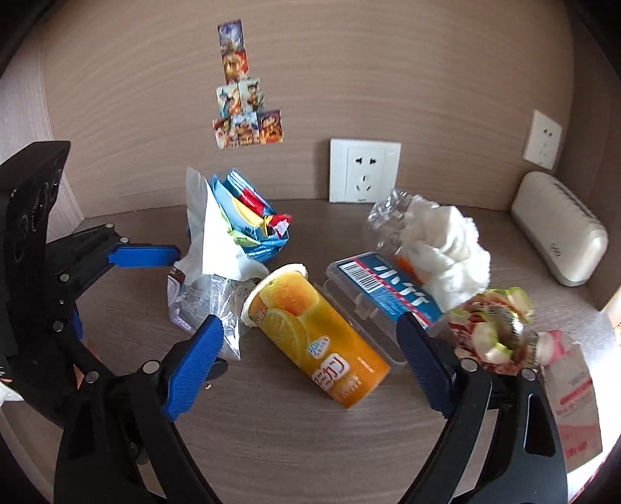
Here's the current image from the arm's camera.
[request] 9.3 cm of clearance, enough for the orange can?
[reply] Yes.
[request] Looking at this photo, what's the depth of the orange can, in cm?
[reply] 12.5
